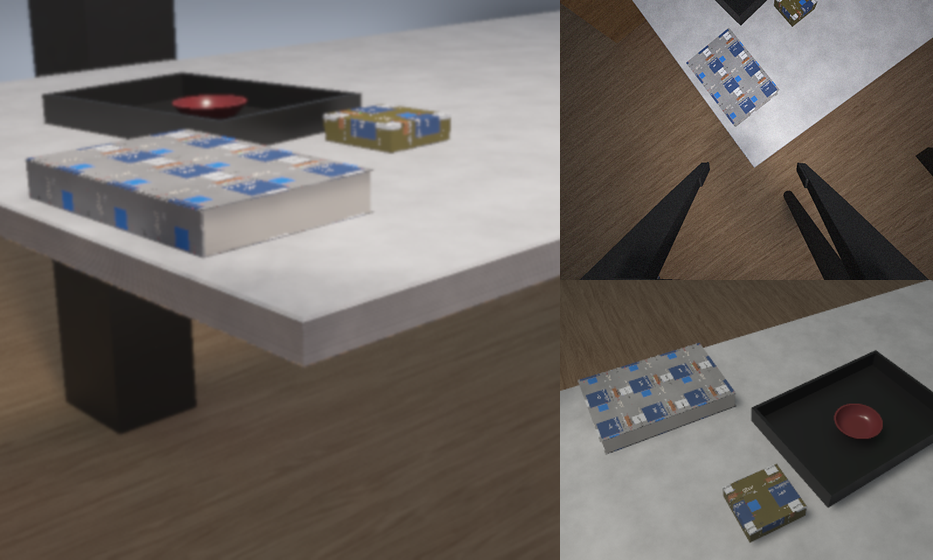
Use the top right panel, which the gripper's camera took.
Is the target, the book seen at 733,77, left or right of where the fingers are?
[A] right [B] left
-> B
Determine the vertical component, in the gripper camera image, of the book seen at 733,77's offset from the gripper's pointing line.
[A] up by 8.7 centimetres [B] down by 8.7 centimetres
-> A
If we only count the gripper's forward direction, how far is the book seen at 733,77 from the fingertips?
[A] 30.0 centimetres [B] 58.1 centimetres
-> A
